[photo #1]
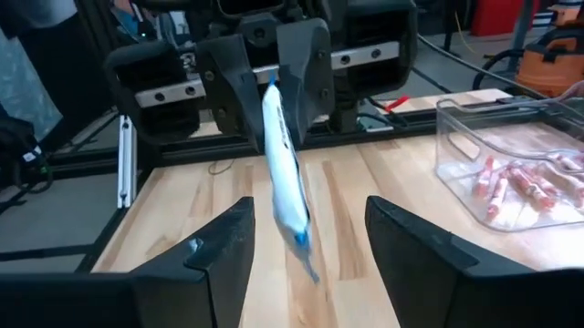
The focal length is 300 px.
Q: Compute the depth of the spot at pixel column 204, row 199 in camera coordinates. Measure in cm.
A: 44.4
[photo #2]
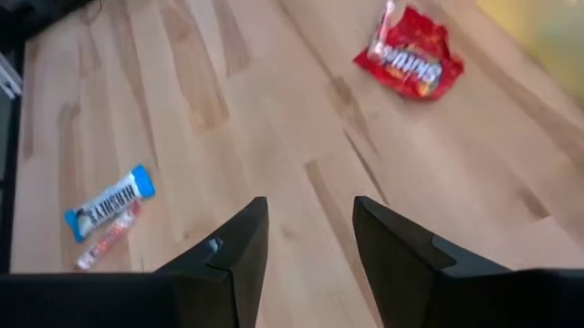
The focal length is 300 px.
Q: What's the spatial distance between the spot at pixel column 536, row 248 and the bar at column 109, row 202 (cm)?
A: 33.9
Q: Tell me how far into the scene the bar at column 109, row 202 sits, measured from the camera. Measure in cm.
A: 27.9
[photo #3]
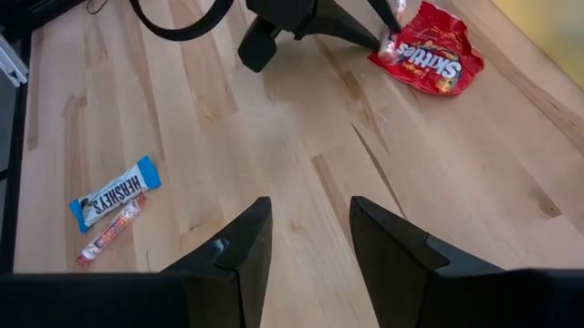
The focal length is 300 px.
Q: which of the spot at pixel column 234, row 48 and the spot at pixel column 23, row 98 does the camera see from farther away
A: spot at pixel column 23, row 98
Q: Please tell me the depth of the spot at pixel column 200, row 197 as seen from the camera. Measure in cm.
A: 26.5
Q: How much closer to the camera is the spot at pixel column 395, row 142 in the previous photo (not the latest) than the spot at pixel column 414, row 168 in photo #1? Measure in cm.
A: 22.4
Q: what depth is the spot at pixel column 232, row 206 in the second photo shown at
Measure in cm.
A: 25.6
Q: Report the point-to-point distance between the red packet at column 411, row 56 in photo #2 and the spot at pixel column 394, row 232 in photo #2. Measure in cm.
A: 21.6
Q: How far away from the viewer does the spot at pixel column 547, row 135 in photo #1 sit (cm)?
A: 50.1
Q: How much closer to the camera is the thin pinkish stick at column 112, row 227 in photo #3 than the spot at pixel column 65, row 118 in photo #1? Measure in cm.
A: 238.7
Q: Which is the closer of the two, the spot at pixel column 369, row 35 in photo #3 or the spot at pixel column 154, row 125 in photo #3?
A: spot at pixel column 369, row 35 in photo #3
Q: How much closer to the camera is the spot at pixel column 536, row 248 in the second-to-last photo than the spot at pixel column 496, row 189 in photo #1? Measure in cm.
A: 20.3
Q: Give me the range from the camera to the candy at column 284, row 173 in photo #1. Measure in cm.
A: 11.0
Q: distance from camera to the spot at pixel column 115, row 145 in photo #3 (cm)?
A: 31.9
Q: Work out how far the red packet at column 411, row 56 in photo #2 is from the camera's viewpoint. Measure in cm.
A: 24.7
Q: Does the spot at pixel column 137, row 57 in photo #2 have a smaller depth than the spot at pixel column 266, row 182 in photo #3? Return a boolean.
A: false
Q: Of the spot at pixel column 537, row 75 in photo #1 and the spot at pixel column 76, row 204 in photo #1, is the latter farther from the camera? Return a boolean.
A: false
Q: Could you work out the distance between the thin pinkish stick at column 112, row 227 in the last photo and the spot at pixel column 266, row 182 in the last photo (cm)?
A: 14.8
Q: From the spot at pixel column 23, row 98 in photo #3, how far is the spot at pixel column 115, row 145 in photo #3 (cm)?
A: 20.6
